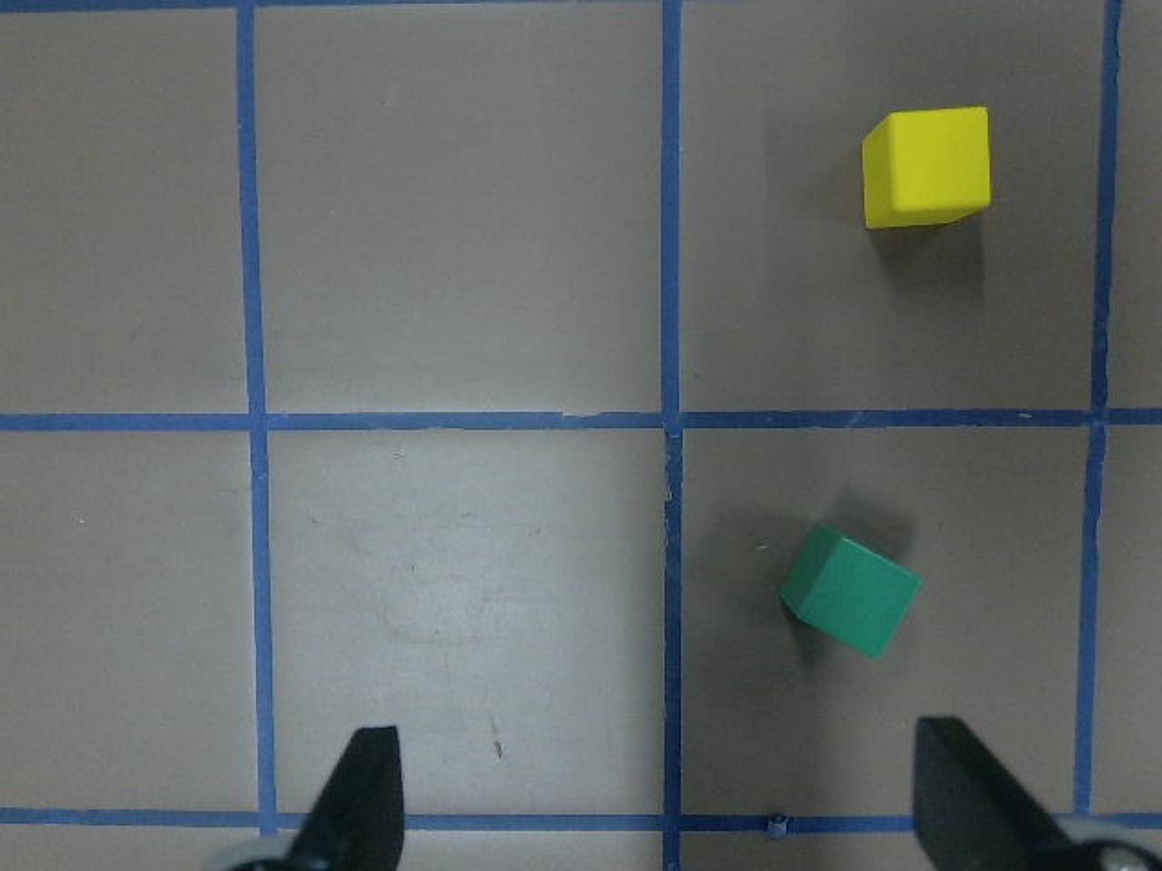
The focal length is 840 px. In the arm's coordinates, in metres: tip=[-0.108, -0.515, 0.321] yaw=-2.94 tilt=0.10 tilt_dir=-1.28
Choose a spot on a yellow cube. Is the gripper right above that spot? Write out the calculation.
Yellow cube: pixel (926, 158)
Where the gripper would land: (618, 527)
Gap right in the image ≈ 0.157 m
Gap up in the image ≈ 0.190 m
Image right, in the arm's axes = (cos(yaw), sin(yaw)) = (cos(-2.94), sin(-2.94)) = (-0.980, -0.200)
Image up, in the arm's axes = (-sin(yaw), cos(yaw)) = (0.200, -0.980)
Move = gap right * image right + gap up * image up = 0.157 * (-0.980, -0.200) + 0.190 * (0.200, -0.980) = (-0.116, -0.218) m
Target = tip + move = (-0.108, -0.515) + (-0.116, -0.218) = (-0.224, -0.733) m
Length of the move = sqrt((-0.116)^2 + (-0.218)^2) = 0.247 m
Lined up (within 0.02 m)? 0.247 >= 0.02, so no
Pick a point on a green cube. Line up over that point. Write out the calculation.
Green cube: pixel (845, 590)
Where the gripper would land: (618, 527)
Gap right in the image ≈ 0.115 m
Gap up in the image ≈ -0.029 m
Image right, in the arm's axes = (cos(yaw), sin(yaw)) = (cos(-2.94), sin(-2.94)) = (-0.980, -0.200)
Image up, in the arm's axes = (-sin(yaw), cos(yaw)) = (0.200, -0.980)
Move = gap right * image right + gap up * image up = 0.115 * (-0.980, -0.200) + (-0.029) * (0.200, -0.980) = (-0.119, 0.005) m
Target = tip + move = (-0.108, -0.515) + (-0.119, 0.005) = (-0.227, -0.510) m
Length of the move = sqrt((-0.119)^2 + 0.005^2) = 0.119 m
Lined up already (within 0.02 m)? 0.119 >= 0.02, so no
